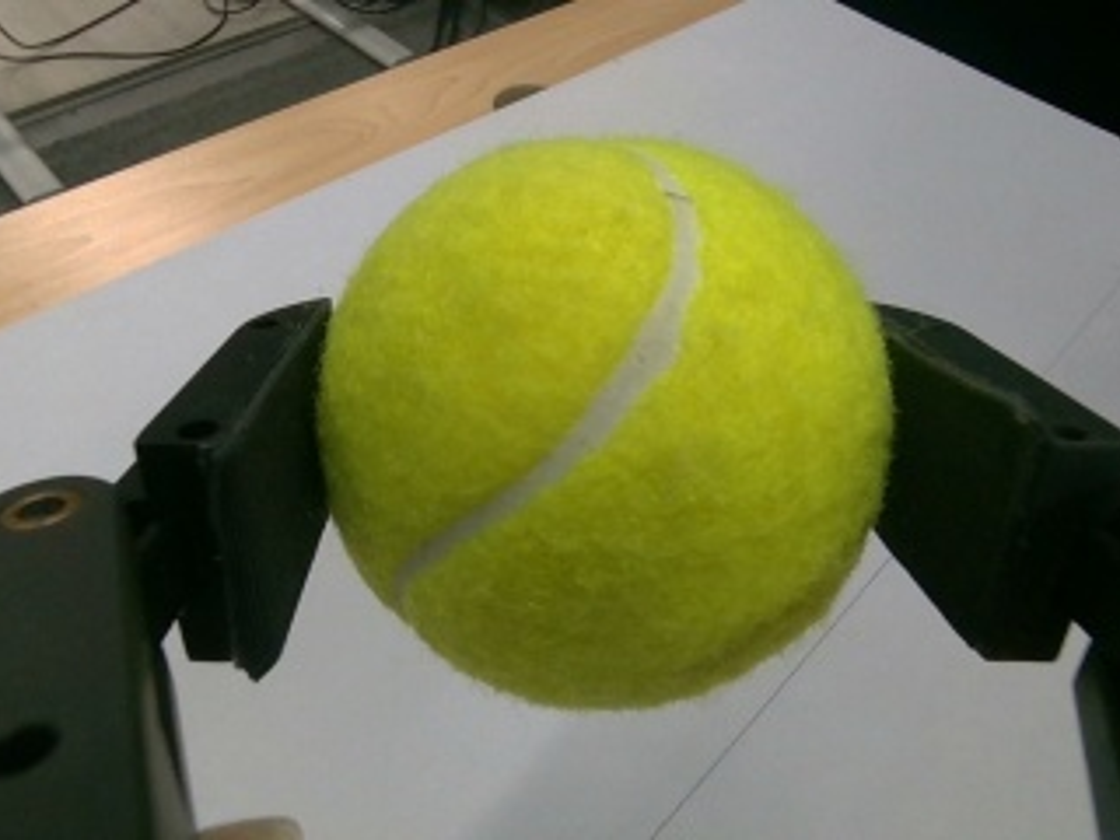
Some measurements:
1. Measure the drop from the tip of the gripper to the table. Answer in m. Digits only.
0.154
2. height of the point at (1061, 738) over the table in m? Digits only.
0.000
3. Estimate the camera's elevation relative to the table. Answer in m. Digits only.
0.236
